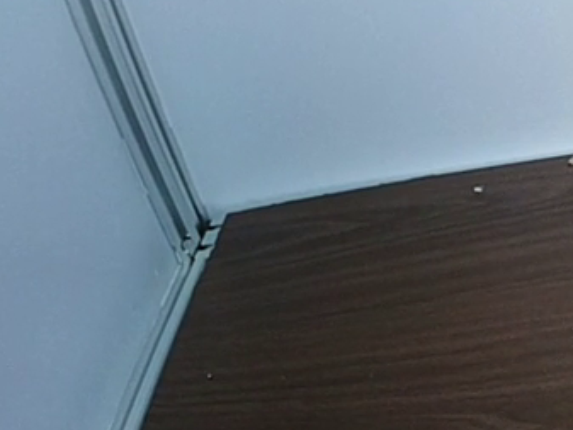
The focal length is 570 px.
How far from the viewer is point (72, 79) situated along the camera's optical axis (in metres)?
0.39

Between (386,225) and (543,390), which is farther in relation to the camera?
(386,225)

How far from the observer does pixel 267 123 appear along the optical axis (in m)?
0.47

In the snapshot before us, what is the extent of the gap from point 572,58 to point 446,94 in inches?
4.06

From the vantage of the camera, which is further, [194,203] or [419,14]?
[194,203]

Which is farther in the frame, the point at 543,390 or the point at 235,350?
the point at 235,350

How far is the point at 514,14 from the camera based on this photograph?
15.08 inches

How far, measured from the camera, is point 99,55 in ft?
1.40

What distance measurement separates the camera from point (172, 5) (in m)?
0.43

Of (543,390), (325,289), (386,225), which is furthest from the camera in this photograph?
(386,225)

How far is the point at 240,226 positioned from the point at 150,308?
3.96 inches

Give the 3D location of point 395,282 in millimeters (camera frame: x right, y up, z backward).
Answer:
(65, -40, -335)

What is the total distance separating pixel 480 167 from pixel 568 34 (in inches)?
4.93

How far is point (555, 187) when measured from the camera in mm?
367

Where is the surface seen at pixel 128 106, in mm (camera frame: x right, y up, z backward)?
(-130, 89, -452)

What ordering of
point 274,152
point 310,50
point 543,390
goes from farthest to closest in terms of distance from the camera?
point 274,152 > point 310,50 > point 543,390

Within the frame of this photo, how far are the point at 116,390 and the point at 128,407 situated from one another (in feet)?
0.08

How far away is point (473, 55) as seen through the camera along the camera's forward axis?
1.329 feet

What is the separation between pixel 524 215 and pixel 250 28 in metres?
0.24

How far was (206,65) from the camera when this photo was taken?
1.477 ft

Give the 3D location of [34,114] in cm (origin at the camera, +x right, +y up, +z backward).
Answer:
(-16.4, 6.7, -34.6)

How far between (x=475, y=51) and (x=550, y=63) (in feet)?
0.20

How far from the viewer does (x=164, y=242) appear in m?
0.46
